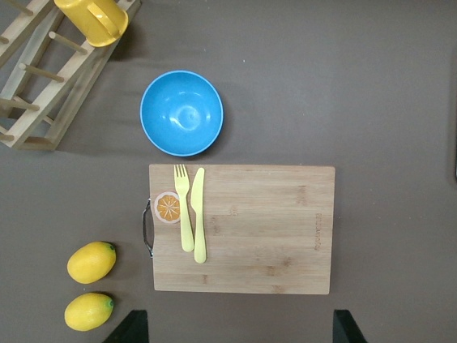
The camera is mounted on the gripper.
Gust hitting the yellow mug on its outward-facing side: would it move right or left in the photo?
right
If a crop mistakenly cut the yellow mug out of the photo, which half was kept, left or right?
right
